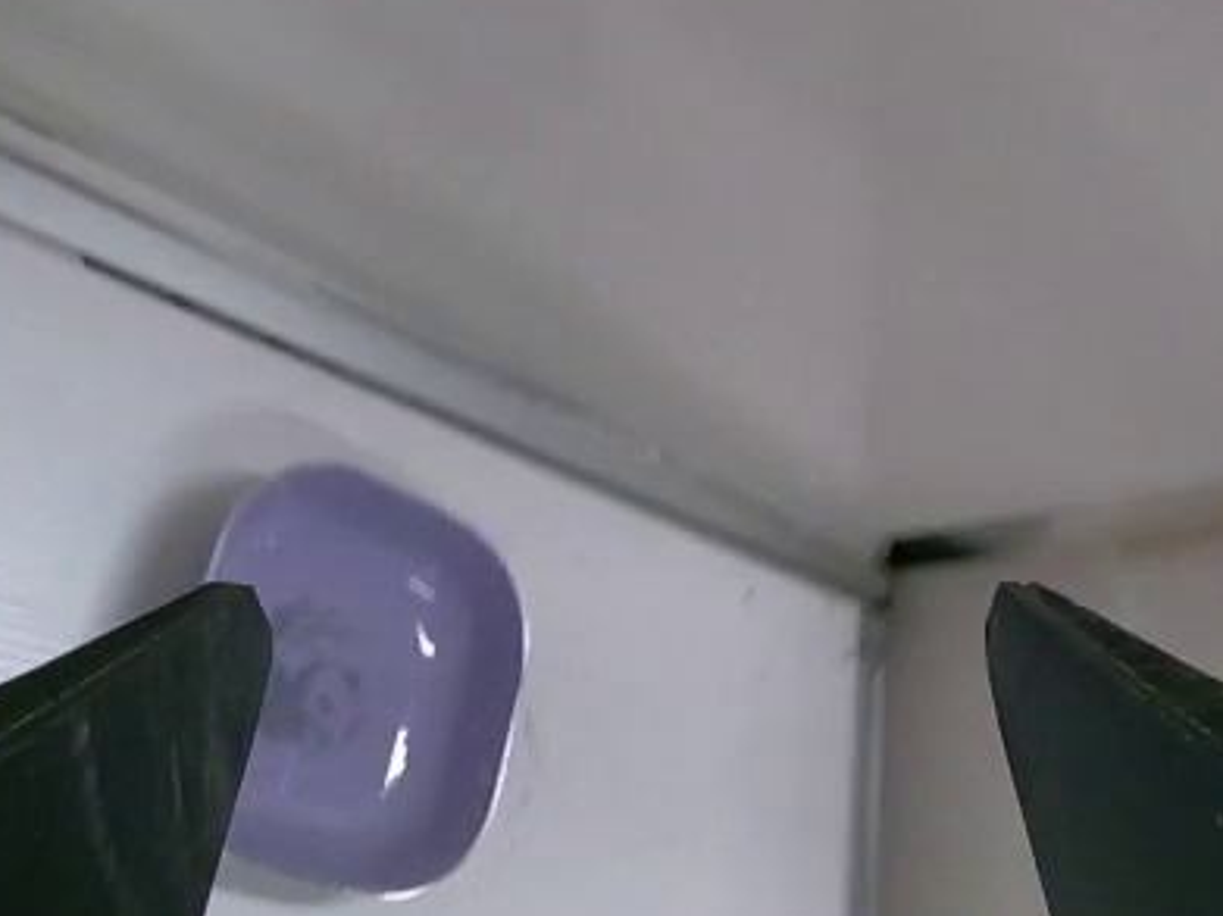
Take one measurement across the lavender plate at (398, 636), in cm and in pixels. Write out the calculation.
Real span ≈ 14.9 cm
Edges: (367, 476), (367, 892)
Span in pixels = 892 - 476 = 416 px
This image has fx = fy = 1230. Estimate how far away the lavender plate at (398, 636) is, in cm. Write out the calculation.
Depth = focal length * real span / span in pixels = 1230 * 14.9 / 416 = 44.1 cm
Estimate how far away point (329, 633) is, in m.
0.45
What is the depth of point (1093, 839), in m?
0.12
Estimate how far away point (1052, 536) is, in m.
0.75
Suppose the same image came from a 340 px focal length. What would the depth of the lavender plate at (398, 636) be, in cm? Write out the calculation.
Depth = focal length * real span / span in pixels = 340 * 14.9 / 416 = 12.2 cm
